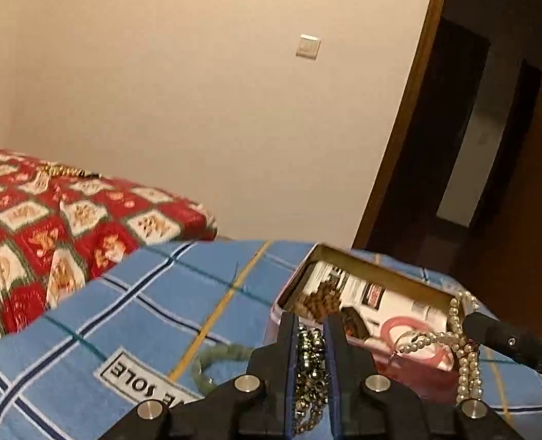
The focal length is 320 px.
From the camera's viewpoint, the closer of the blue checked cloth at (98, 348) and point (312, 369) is point (312, 369).
